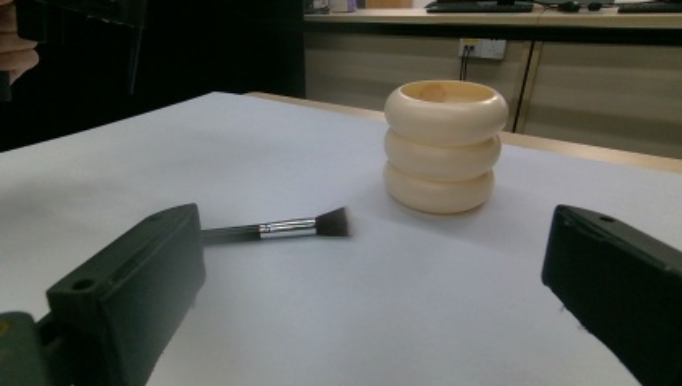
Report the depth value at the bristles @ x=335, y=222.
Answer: Looks like 28.9 centimetres.
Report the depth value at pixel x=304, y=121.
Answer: Looks like 54.6 centimetres.
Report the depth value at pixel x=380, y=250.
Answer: Looks like 27.5 centimetres.
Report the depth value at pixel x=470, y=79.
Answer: Looks like 148.1 centimetres.
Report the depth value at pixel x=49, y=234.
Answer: Looks like 30.9 centimetres.
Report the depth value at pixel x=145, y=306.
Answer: Looks like 6.3 centimetres.
